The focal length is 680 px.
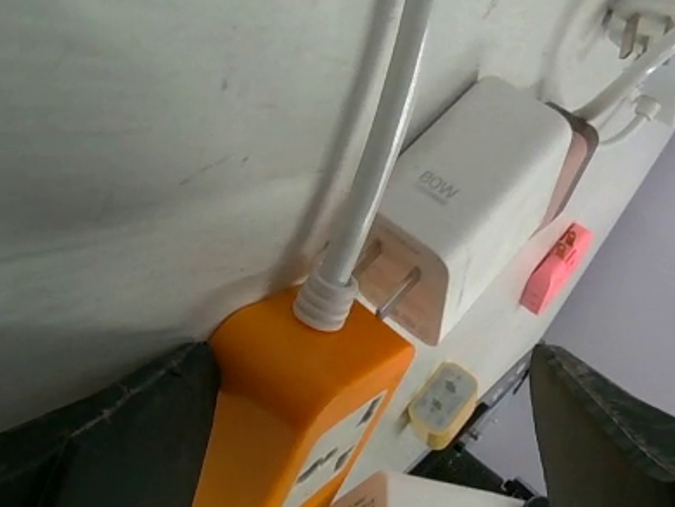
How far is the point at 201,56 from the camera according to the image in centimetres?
10.2

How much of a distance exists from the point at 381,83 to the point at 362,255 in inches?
1.78

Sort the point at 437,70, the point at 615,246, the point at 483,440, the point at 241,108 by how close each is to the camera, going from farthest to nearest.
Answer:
the point at 483,440 → the point at 615,246 → the point at 437,70 → the point at 241,108

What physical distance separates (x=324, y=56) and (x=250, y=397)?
0.073 meters

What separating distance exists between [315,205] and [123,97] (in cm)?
6.7

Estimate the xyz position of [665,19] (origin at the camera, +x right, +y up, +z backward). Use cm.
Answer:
(11.9, 8.5, -24.0)

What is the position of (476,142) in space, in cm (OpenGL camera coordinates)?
(3.6, 2.8, -17.3)

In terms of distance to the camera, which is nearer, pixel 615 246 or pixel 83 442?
pixel 83 442

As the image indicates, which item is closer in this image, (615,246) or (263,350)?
(263,350)

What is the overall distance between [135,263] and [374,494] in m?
0.122

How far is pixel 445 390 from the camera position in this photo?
0.387 m

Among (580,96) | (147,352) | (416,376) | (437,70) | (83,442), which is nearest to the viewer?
(83,442)

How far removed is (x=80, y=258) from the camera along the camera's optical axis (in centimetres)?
10.7

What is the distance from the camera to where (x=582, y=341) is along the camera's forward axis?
2.771 ft

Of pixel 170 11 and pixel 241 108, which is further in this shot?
pixel 241 108

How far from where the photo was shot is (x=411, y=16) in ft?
0.438

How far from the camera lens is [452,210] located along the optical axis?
16.3 centimetres

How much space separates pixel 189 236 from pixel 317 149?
0.034 meters

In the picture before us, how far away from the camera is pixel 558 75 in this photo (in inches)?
9.75

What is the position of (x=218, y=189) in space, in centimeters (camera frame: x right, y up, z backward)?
(-2.1, 1.1, -12.5)

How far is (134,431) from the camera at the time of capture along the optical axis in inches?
4.21

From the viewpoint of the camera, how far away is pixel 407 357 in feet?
0.569
